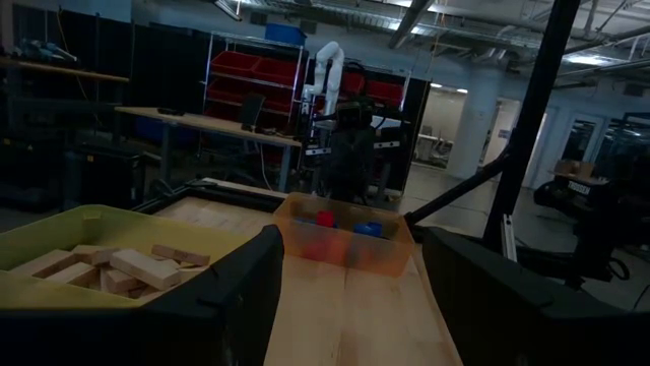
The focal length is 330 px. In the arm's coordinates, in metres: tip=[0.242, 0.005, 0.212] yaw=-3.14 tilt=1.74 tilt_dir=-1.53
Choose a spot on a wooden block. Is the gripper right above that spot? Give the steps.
Wooden block: pixel (154, 272)
Going straight down, the gripper lands: below the picture
Error right in the picture ≈ -0.173 m
Error up in the picture ≈ 0.229 m
Picture right, in the arm's axes = (cos(yaw), sin(yaw)) = (cos(-3.14), sin(-3.14)) = (-1.000, -0.002)
Picture up, in the arm's axes = (-sin(yaw), cos(yaw)) = (0.002, -1.000)
Move = error right × picture right + error up × picture up = -0.173 × (-1.000, -0.002) + 0.229 × (0.002, -1.000) = (0.173, -0.229) m
Target = tip + move = (0.242, 0.005) + (0.173, -0.229) = (0.415, -0.224) m
Length of the move = √(0.173² + (-0.229)²) = 0.287 m
Lined up (within 0.02 m)? 0.287 ≥ 0.02, so no
